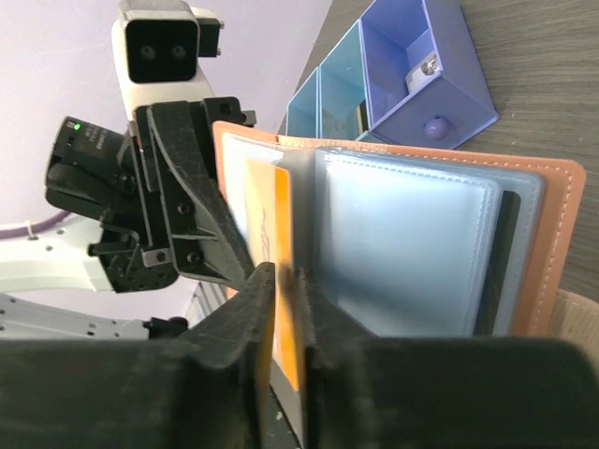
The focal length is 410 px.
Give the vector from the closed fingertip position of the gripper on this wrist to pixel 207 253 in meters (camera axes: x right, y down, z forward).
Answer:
(-0.046, -0.001, 0.075)

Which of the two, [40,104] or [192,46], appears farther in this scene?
[40,104]

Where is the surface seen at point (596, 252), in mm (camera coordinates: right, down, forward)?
(176, 16, 241)

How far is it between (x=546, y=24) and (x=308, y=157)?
0.960ft

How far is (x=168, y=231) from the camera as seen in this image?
0.761 feet

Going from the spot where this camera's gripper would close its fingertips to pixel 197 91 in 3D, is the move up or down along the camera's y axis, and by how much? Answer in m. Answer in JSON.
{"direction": "up", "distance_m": 0.102}

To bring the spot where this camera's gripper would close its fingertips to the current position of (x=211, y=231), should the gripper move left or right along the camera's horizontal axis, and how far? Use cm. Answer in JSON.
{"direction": "left", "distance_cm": 4.0}

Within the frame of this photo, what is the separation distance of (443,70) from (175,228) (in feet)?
0.719

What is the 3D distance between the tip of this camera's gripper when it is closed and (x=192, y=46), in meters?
0.163

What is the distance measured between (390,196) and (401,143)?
251mm

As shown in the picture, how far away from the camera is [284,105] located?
794 mm

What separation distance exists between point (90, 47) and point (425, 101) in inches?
22.81

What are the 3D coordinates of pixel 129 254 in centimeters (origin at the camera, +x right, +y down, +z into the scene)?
(-14.5, 2.6, 34.2)

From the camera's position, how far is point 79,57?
0.643 m

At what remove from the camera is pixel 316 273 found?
0.145 metres

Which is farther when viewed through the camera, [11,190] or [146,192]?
[11,190]

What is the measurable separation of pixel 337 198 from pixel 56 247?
0.306 m

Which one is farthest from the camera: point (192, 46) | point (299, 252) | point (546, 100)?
point (546, 100)

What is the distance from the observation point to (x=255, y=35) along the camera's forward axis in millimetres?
733

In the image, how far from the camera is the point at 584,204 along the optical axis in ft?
0.833

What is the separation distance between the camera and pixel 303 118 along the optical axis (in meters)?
0.529

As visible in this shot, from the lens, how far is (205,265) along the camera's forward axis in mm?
229

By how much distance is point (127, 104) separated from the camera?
9.53 inches

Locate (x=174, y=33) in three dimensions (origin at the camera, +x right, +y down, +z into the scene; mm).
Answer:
(-71, -109, 229)

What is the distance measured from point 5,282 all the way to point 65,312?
11.5 centimetres

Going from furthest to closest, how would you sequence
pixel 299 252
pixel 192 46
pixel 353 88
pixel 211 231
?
pixel 353 88 → pixel 192 46 → pixel 211 231 → pixel 299 252

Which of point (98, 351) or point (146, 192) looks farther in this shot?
point (146, 192)
